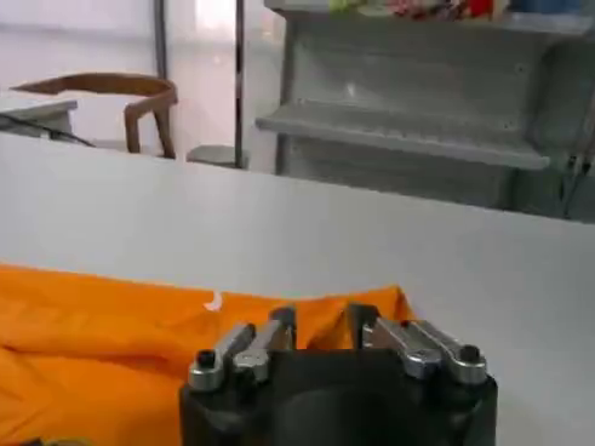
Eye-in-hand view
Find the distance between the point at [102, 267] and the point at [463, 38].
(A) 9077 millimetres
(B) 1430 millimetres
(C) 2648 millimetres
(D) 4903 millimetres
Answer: (B) 1430 millimetres
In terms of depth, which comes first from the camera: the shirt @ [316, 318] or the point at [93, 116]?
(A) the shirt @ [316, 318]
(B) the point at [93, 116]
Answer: (A) the shirt @ [316, 318]
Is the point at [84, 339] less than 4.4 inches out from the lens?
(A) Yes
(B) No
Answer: (B) No
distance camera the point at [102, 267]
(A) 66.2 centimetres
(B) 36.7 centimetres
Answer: (B) 36.7 centimetres
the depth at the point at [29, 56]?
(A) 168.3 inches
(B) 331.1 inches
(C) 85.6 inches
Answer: (C) 85.6 inches
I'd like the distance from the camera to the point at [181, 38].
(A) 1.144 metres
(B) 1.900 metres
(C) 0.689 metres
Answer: (B) 1.900 metres
